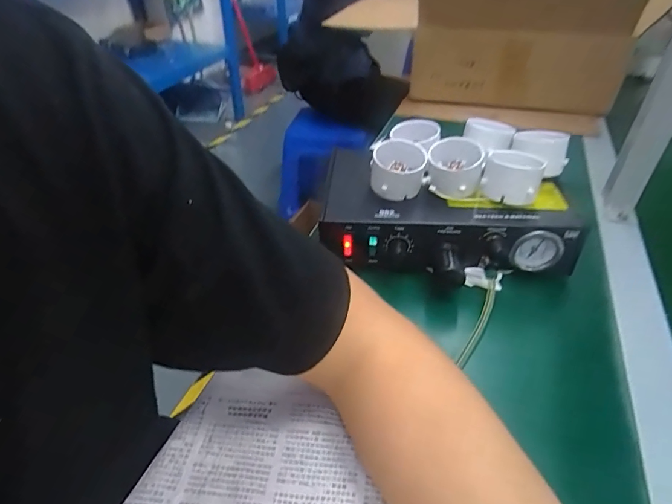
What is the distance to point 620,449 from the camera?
40.3 centimetres

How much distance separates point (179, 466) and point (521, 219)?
33.5 centimetres

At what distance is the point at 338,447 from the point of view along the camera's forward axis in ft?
0.94

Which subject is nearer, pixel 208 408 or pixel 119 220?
pixel 119 220

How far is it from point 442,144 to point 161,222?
0.965ft

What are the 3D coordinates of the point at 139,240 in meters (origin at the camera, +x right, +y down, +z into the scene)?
(-0.094, -0.006, 0.208)

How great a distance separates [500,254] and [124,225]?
1.022ft

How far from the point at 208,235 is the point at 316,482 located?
6.68 inches

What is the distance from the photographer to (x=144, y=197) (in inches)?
8.17

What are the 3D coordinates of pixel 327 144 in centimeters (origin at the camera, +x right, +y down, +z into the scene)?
(-2.7, -35.2, 140.5)

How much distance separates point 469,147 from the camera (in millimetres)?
413

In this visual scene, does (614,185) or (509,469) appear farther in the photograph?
(614,185)

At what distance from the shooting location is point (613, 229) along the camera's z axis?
0.49m

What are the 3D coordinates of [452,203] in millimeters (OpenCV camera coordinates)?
(111, -46, 410)

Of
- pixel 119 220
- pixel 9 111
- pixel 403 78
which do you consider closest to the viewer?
pixel 9 111

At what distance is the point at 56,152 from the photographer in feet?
0.60

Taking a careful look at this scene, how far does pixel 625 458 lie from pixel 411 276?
0.844 feet

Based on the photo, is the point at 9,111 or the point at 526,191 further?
the point at 526,191

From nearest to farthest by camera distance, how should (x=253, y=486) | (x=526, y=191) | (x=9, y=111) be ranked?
(x=9, y=111)
(x=253, y=486)
(x=526, y=191)

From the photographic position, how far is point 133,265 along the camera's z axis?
21.2 centimetres

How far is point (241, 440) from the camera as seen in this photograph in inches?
11.60

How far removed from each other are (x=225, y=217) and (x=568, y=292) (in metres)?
0.34

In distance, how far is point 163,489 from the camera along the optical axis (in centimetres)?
27.1
